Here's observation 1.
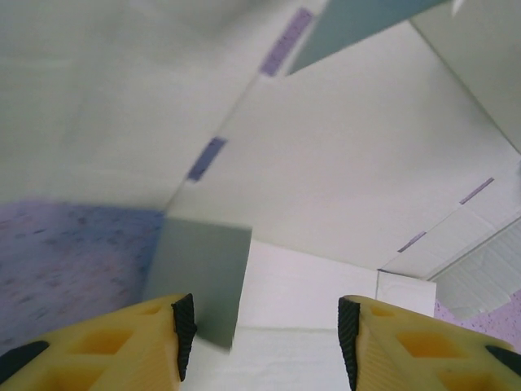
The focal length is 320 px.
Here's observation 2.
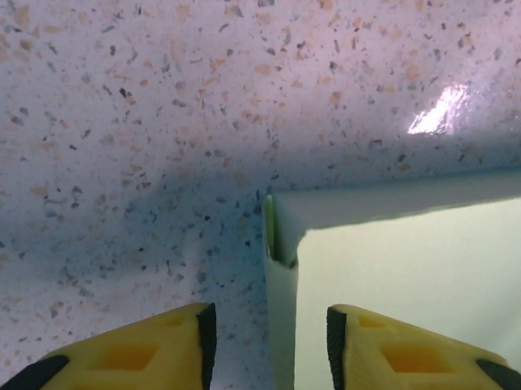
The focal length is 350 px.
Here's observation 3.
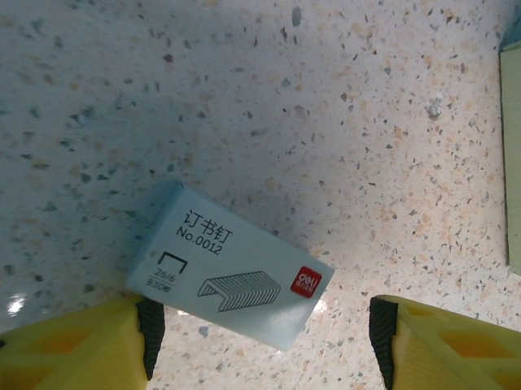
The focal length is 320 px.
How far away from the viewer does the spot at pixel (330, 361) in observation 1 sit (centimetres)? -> 16.7
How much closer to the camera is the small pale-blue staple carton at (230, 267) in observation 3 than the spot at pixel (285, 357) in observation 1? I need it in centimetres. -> 6.3
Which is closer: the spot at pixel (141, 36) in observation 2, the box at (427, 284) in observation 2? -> spot at pixel (141, 36) in observation 2
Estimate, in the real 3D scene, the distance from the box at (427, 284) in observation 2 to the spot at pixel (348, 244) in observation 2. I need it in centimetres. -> 4.0
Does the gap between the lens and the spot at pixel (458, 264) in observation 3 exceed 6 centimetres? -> Yes.
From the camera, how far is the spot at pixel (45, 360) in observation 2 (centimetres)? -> 6.3
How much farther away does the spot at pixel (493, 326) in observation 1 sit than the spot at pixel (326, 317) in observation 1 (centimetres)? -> 10.9
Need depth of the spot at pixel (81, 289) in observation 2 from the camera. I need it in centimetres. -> 10.8
